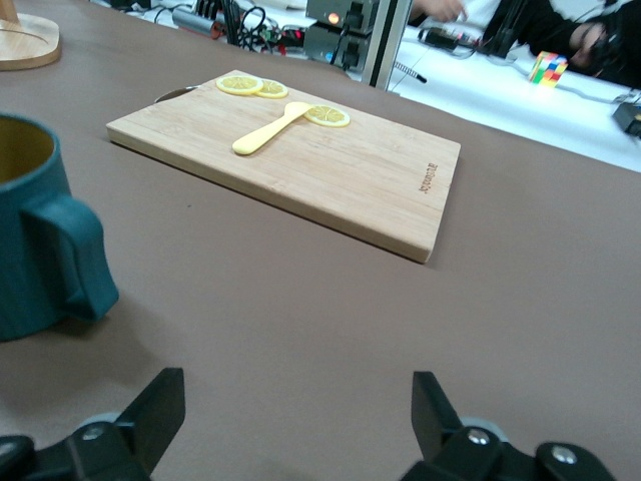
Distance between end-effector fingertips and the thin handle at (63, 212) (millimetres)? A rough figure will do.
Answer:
133
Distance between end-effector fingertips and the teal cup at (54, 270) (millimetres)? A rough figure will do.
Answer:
143
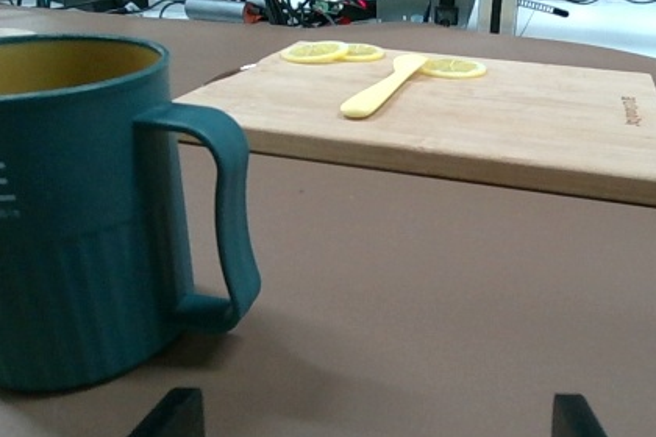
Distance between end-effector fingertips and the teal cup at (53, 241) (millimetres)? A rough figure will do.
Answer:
104
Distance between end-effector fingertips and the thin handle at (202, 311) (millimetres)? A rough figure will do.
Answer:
77
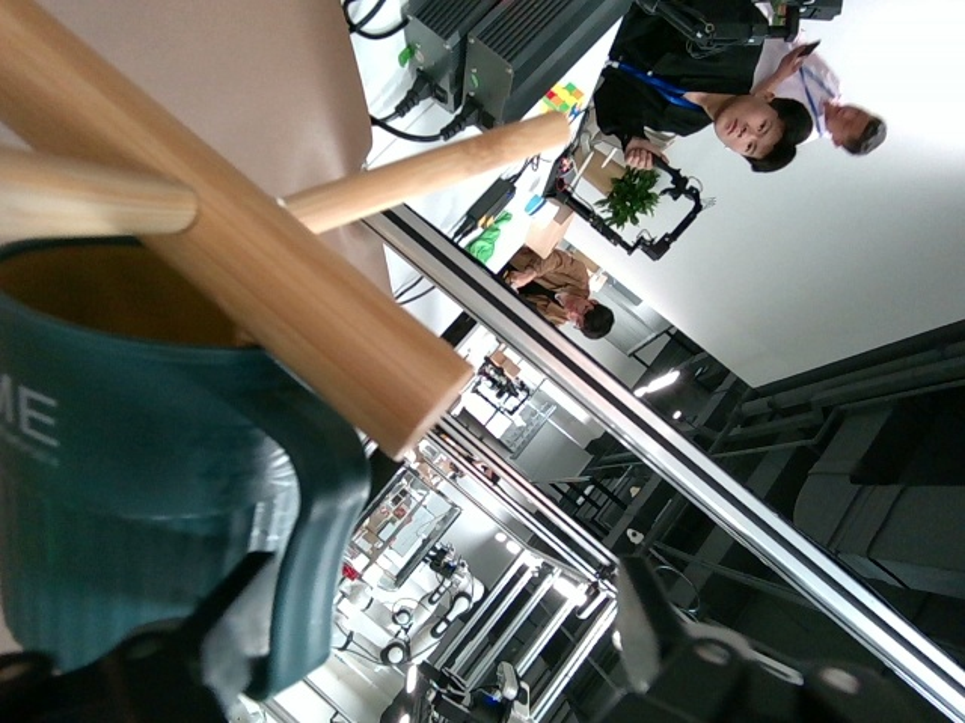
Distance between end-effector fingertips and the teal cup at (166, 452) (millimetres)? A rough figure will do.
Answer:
84
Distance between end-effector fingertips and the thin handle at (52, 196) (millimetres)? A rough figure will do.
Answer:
130
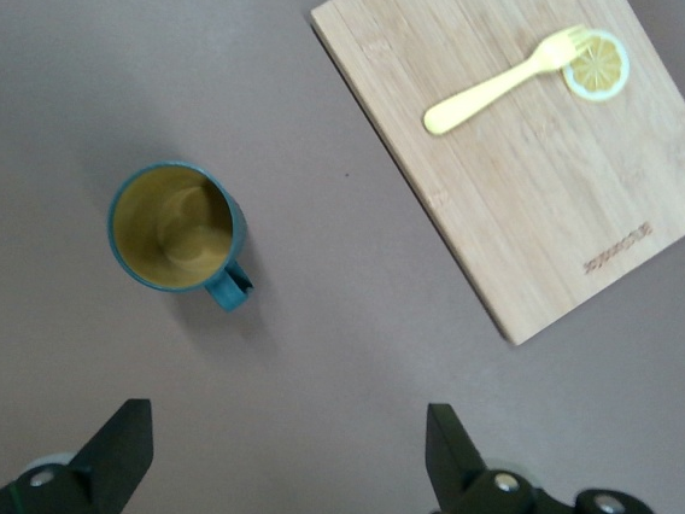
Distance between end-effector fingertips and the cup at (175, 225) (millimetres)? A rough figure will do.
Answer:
262
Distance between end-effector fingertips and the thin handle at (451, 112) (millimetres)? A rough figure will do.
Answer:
303
